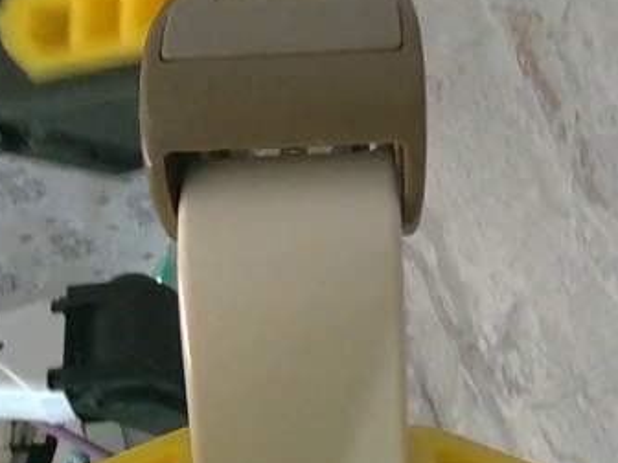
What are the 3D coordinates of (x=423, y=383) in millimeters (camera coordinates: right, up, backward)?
(59, -78, -375)

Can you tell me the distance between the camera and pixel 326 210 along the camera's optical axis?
6.9 centimetres

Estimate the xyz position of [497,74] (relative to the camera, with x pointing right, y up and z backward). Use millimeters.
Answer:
(95, 79, -359)

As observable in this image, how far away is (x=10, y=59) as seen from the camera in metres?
0.14

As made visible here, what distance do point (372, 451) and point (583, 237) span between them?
0.25m

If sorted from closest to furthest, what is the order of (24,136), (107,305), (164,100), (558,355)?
(164,100) → (24,136) → (558,355) → (107,305)

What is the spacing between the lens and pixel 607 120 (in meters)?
0.30

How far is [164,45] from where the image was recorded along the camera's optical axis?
0.231ft

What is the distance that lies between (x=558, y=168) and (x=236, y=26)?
10.62 inches

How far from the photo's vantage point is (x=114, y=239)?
0.77 meters

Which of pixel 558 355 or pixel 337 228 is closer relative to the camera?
pixel 337 228

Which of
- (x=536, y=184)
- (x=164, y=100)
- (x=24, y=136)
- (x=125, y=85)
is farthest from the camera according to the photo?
(x=536, y=184)

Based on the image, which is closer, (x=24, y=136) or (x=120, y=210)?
(x=24, y=136)

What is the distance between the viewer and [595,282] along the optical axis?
0.29 m

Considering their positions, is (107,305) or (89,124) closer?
(89,124)

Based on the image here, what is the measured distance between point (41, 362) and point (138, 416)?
6.5cm

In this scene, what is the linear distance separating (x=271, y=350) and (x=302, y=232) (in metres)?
0.01

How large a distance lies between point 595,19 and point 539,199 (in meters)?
0.08

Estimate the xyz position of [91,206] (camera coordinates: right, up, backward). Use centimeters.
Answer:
(-22.6, 2.6, -73.9)

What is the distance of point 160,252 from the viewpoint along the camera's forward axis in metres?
0.80

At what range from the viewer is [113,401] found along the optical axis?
1.366 ft

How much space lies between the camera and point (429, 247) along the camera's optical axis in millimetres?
386

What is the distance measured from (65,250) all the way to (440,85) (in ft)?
1.63
